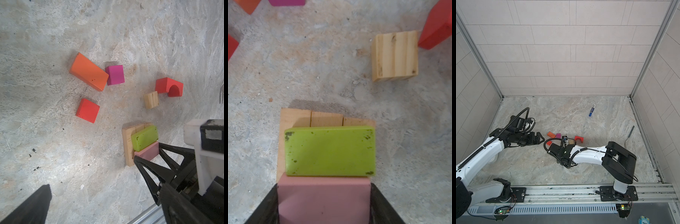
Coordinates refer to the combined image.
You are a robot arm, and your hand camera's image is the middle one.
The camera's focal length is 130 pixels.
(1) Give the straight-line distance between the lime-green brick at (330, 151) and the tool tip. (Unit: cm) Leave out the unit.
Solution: 3.0
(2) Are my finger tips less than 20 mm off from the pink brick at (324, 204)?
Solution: yes
